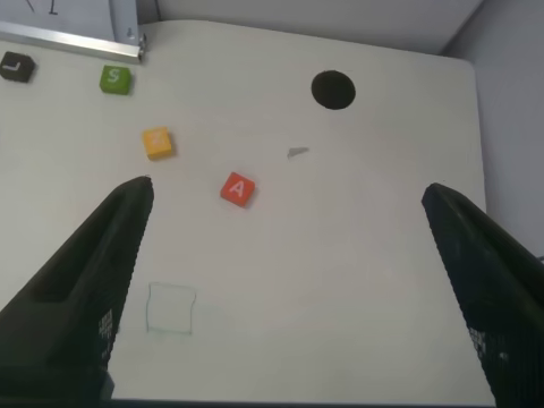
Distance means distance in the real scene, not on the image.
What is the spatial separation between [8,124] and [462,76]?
23.30 inches

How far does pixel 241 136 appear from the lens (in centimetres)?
45.4

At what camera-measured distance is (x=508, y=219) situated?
44.9 cm

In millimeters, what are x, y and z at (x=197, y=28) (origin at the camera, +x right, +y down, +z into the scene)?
(-100, -235, 491)

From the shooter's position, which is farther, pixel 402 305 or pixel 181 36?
pixel 181 36

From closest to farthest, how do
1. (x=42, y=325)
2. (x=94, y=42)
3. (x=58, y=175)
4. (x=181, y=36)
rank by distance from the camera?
(x=42, y=325)
(x=58, y=175)
(x=94, y=42)
(x=181, y=36)

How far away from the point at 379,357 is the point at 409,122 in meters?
0.29

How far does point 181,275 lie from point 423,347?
0.28 metres

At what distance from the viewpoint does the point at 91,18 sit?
1.413ft

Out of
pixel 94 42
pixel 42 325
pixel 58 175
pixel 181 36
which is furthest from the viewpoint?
pixel 181 36

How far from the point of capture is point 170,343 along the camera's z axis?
1.229ft

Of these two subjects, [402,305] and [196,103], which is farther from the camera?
[196,103]

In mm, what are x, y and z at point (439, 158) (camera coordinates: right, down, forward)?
(214, -59, 478)

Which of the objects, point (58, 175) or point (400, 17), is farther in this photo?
point (400, 17)

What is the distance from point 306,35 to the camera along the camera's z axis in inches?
20.05

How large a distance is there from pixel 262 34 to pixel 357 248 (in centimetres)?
31.2

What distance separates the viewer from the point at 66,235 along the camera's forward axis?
15.50 inches

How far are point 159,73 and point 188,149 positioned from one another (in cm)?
11.3

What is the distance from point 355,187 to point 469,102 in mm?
213

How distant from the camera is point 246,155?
0.45 meters

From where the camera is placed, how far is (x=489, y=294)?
9.3cm

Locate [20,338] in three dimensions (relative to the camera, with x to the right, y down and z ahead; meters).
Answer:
(-0.047, 0.025, 0.066)

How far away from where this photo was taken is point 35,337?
2.60 inches
